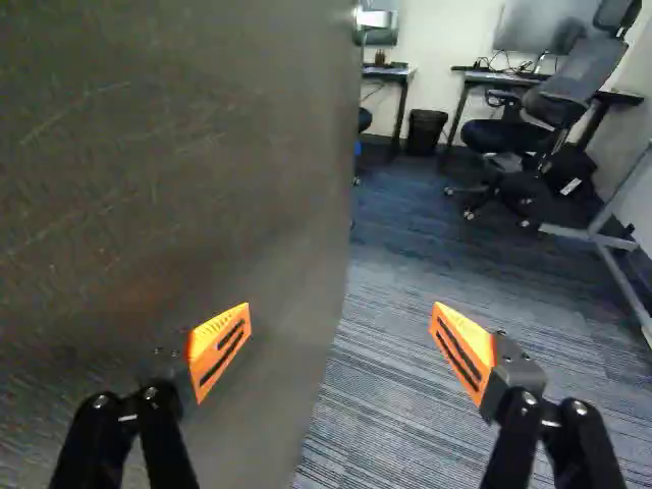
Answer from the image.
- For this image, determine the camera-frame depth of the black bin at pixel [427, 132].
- Depth: 245.0 centimetres.
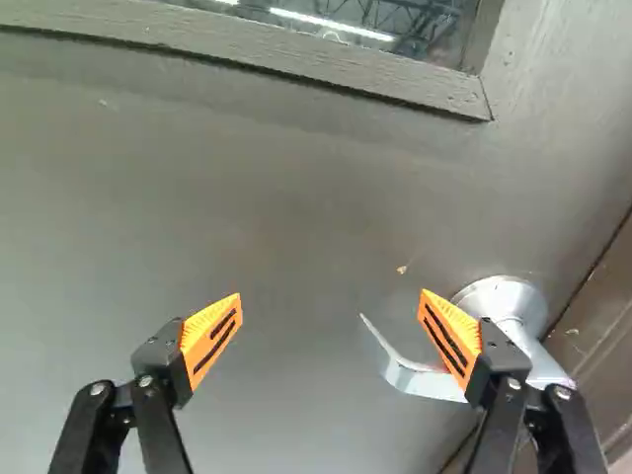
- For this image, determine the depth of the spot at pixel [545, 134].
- Depth: 15.2 centimetres.
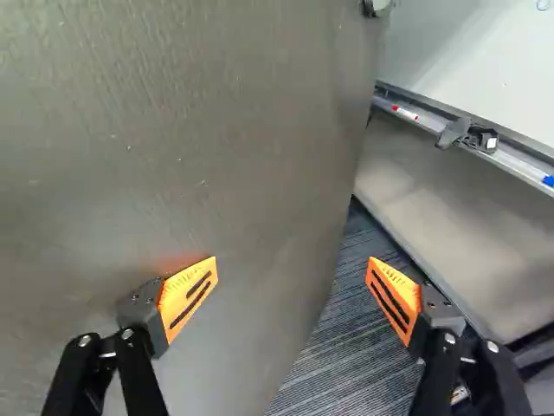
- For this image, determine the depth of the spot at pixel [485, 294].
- Depth: 77.1 centimetres.
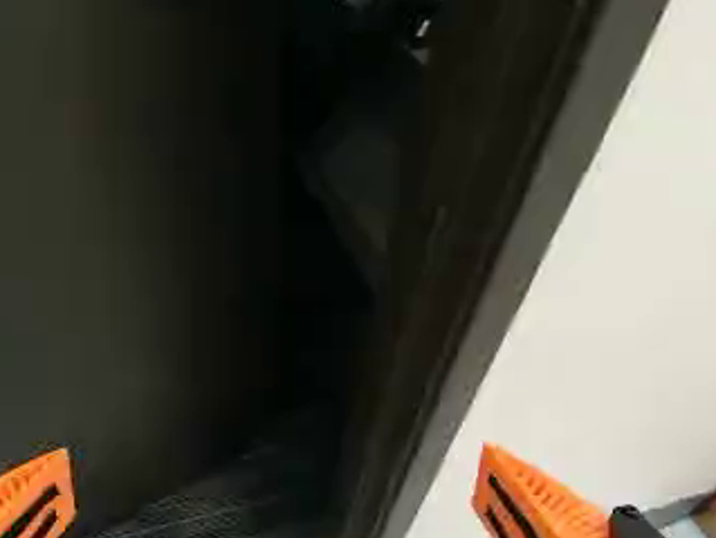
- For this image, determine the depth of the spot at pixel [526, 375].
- Depth: 47.0 centimetres.
